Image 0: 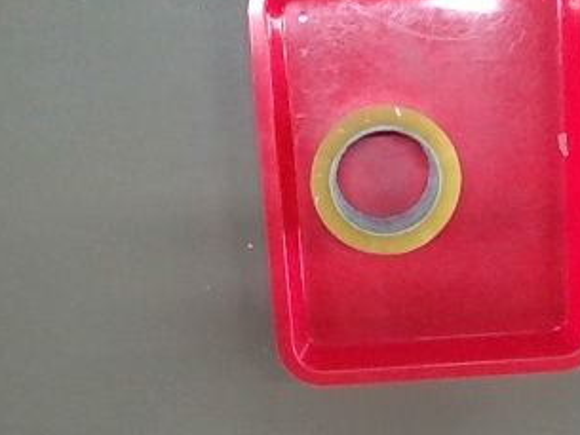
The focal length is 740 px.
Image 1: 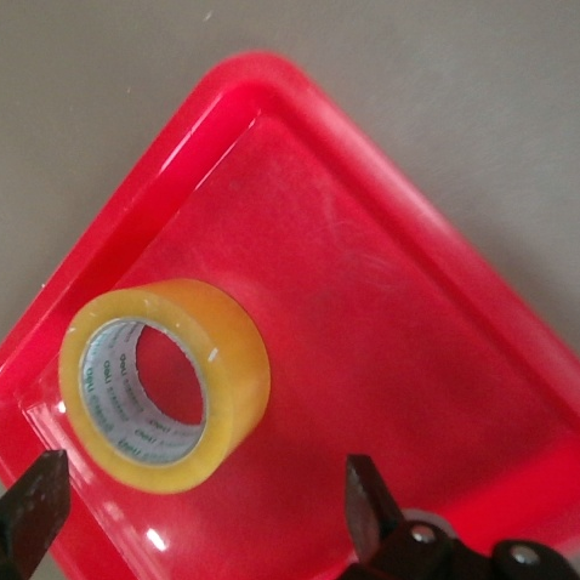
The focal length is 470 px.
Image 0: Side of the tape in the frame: right.
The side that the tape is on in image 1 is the left.
